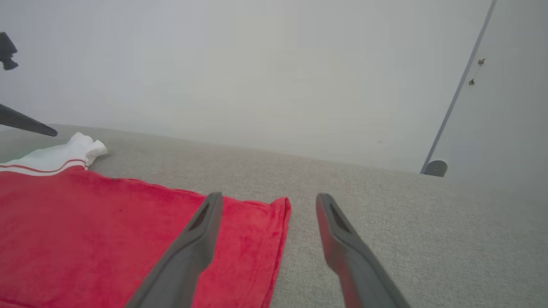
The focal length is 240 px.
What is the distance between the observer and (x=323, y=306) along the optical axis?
0.608ft

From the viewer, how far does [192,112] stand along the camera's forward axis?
600mm

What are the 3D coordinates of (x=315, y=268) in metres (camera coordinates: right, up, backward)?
(0.037, -0.102, -0.211)

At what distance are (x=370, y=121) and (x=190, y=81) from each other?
1.365 feet

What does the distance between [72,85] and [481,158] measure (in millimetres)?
1077

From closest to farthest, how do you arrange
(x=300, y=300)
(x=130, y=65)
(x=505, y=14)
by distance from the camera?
(x=300, y=300)
(x=505, y=14)
(x=130, y=65)

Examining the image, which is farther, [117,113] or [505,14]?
[117,113]

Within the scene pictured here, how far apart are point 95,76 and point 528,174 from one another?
1.11 metres

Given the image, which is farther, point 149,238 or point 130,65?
point 130,65

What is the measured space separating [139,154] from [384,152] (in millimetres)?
494

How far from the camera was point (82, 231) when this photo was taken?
0.24 m

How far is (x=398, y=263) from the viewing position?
0.22m

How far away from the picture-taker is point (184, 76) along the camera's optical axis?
1.809ft

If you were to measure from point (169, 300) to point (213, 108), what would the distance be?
554 mm

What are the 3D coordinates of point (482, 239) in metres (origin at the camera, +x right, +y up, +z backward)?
(0.218, -0.090, -0.247)

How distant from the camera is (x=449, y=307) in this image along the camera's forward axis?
0.614 ft

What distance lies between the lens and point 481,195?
1.027 feet

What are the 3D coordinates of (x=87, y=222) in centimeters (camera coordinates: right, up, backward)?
(-20.5, -7.6, -24.9)

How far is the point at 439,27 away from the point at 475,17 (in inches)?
2.04

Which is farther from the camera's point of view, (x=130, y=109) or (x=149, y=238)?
(x=130, y=109)

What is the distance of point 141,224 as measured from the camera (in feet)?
0.81

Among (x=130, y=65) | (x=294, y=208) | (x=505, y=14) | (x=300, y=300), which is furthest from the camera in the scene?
(x=130, y=65)

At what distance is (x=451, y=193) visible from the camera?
0.31m
